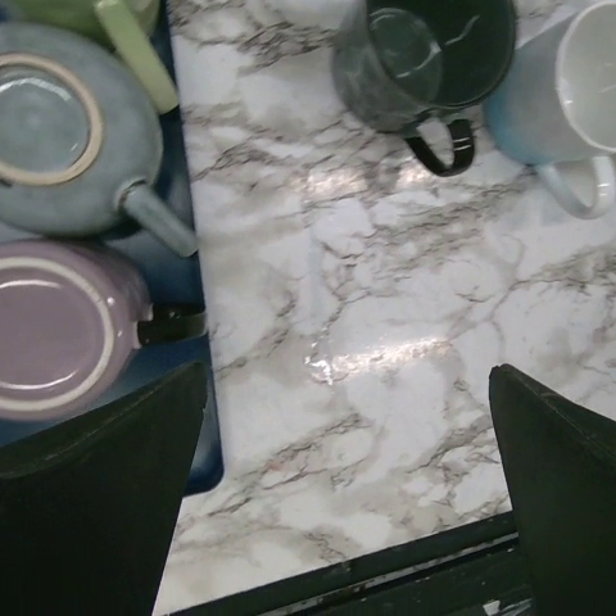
- Suppose the lilac mug at x=54, y=315 gets packed so it sits right over the dark mug at x=413, y=60. In the photo, does the lilac mug at x=54, y=315 move left or right?
- Right.
- Someone says the lilac mug at x=54, y=315 is farther from the camera than the white ceramic mug at x=583, y=95. Are they right?
- No.
- If someone said the white ceramic mug at x=583, y=95 is farther from the camera than the lilac mug at x=54, y=315, would they be right or wrong?
- Right.
- Which side of the white ceramic mug at x=583, y=95 is the inner side, facing the dark mug at x=413, y=60, in the image, left or right?
- Left.
- Hand placement for shoving the lilac mug at x=54, y=315 away from the gripper: left or right side of it, from the camera's view?
- Right.
